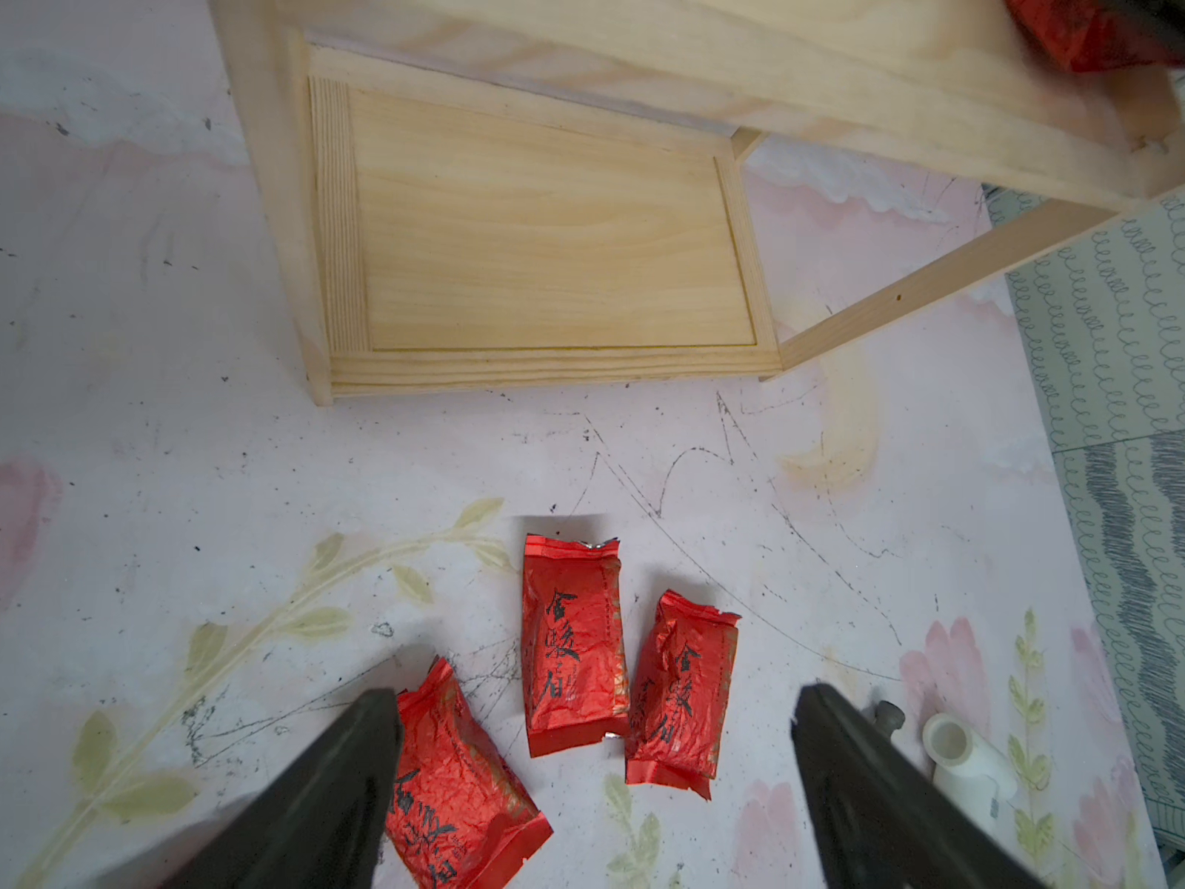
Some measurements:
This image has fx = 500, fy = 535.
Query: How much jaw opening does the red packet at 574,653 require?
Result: 2.1 inches
